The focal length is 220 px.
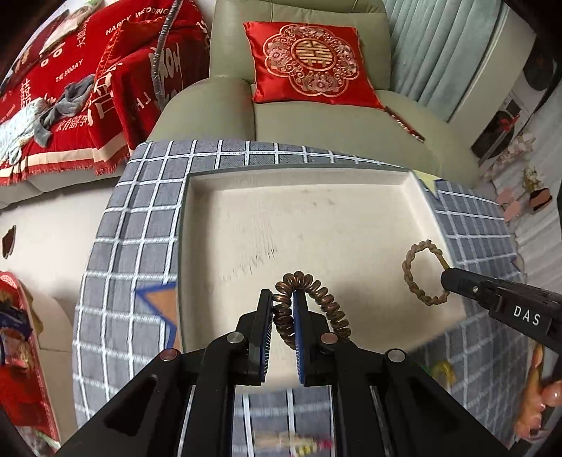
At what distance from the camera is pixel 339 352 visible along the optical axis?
0.229 feet

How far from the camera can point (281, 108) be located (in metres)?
0.517

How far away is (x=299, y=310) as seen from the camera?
0.099 metres

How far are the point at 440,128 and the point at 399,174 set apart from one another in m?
0.563

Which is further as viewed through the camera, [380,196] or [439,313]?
[380,196]

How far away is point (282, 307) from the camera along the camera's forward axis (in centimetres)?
11.9

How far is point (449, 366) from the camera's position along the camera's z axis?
168mm

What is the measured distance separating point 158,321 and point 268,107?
1.866 ft

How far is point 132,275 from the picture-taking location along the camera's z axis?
0.617ft

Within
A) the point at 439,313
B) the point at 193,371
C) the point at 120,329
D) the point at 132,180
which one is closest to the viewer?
the point at 193,371

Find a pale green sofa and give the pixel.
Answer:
(334, 127)

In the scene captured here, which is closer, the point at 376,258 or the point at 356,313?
the point at 356,313

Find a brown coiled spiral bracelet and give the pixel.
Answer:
(318, 297)

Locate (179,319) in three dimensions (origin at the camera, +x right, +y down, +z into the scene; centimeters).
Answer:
(-8.0, 6.1, 14.5)

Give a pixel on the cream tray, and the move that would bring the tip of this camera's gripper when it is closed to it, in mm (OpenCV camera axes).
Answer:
(299,218), offset (17, -58, 103)

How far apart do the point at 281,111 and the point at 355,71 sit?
31.6 centimetres

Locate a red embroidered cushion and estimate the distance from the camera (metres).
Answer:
(311,63), 0.486 metres

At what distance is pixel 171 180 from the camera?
0.808ft

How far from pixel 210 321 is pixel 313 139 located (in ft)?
1.424

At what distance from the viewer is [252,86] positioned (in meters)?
0.626

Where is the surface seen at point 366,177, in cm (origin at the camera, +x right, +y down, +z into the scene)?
(10.8, -8.2, 26.0)
